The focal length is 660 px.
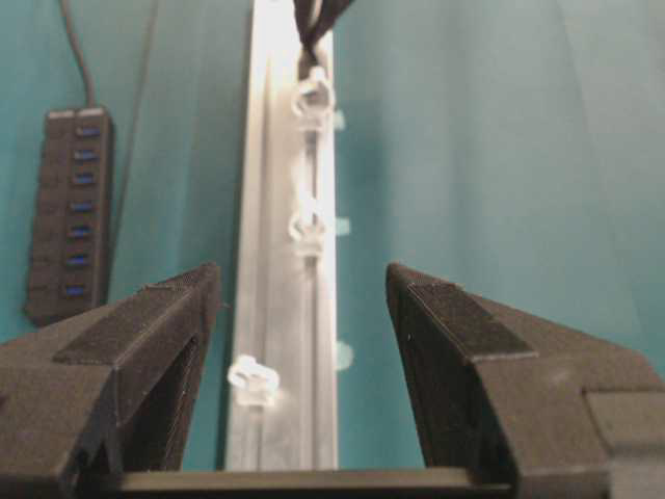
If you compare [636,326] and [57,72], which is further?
[57,72]

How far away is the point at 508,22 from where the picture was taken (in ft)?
1.787

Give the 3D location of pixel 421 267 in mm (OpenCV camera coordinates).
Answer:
(67, 15, 437)

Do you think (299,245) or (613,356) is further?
(299,245)

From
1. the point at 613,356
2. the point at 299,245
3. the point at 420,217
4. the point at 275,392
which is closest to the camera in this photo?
the point at 613,356

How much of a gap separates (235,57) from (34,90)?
155 millimetres

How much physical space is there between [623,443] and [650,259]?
41.4 cm

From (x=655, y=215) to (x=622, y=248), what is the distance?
0.039 metres

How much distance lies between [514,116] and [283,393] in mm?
276

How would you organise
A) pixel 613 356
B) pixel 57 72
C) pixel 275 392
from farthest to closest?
pixel 57 72
pixel 275 392
pixel 613 356

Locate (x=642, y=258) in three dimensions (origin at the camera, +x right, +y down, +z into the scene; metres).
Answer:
(0.216, 0.009, 0.441)

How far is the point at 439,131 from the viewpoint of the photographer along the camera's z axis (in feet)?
1.610

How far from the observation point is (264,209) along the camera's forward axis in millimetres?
432

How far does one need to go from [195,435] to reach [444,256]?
194 mm

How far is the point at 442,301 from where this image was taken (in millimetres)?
118

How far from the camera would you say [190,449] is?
378mm

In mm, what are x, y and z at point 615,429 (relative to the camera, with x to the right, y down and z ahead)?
(33, 21, 74)

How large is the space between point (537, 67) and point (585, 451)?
500mm

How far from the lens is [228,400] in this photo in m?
0.392

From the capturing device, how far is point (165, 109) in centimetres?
49.7

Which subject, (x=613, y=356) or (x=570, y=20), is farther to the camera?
(x=570, y=20)

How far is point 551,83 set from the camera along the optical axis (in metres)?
0.514

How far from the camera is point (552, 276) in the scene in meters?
0.434
